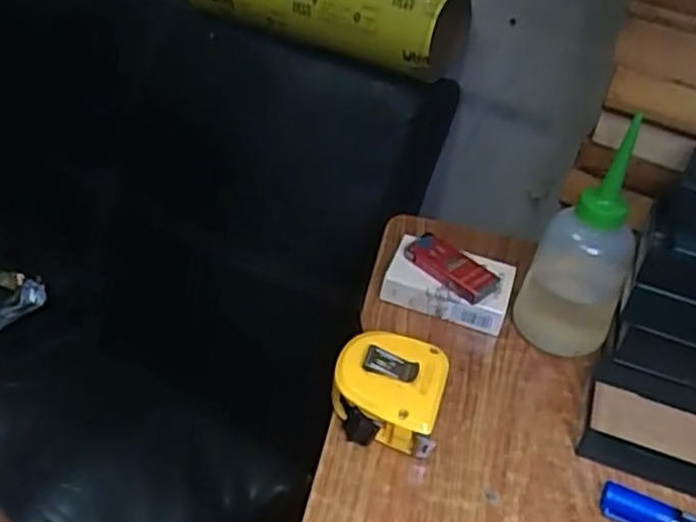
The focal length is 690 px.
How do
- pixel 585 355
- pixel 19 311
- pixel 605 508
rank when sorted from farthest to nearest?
pixel 19 311 > pixel 585 355 > pixel 605 508

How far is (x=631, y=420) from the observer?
1.434 ft

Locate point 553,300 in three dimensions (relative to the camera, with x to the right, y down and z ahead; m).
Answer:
(0.143, 0.028, 0.483)

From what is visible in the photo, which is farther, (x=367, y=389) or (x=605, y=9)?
(x=605, y=9)

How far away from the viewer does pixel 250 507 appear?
0.786 meters

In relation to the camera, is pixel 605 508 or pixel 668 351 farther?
pixel 668 351

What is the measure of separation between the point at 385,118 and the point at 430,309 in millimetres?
307

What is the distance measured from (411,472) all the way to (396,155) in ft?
1.442

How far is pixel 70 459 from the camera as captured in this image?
2.673 feet

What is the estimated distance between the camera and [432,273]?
50.6 centimetres

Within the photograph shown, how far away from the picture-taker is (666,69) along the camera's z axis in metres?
0.429

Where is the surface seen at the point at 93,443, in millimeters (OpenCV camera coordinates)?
(-304, 218, 827)

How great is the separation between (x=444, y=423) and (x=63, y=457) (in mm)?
567

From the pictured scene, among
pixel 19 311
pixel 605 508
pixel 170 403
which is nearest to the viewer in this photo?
pixel 605 508

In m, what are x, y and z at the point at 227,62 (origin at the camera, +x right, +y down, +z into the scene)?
(-0.146, -0.240, 0.824)

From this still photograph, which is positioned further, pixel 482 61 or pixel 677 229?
pixel 482 61

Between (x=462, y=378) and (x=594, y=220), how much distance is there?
13.3 centimetres

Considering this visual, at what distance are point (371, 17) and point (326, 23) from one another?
0.185 feet

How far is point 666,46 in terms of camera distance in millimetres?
422

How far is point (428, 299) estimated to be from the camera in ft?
1.630

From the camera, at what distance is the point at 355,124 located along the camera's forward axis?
76.5cm

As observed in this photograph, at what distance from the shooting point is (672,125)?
450 mm
